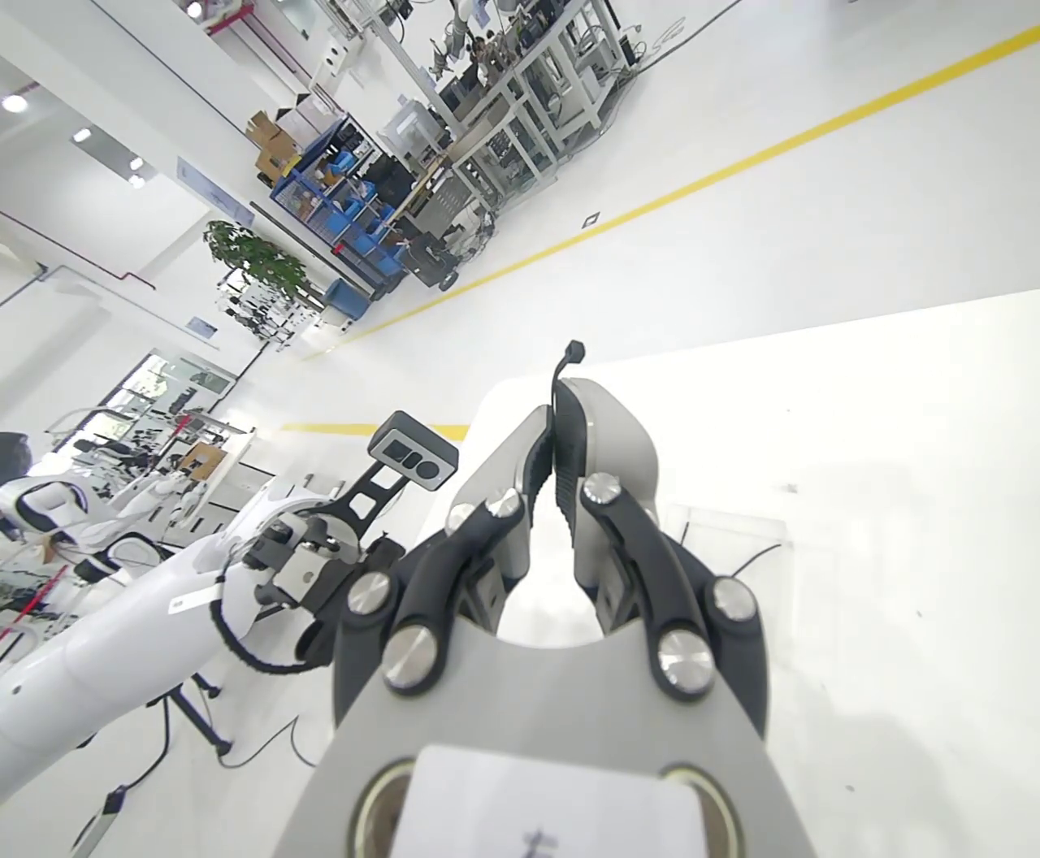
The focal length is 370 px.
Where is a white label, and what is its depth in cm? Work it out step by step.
Position in the image: (559, 799)
Opposite edges: (405, 801), (699, 801)
Apparent size = 699 - 405 = 294 px
Real size: about 3.6 cm
Distance from the camera = focal length * real size / apparent size = 370 * 3.6 / 294 = 4.5 cm
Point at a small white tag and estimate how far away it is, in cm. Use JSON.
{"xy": [189, 601], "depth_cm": 25.5}
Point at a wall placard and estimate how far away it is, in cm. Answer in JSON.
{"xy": [213, 192], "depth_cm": 408.1}
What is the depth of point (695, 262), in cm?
166.6
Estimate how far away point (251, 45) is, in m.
4.408
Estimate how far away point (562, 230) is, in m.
2.714
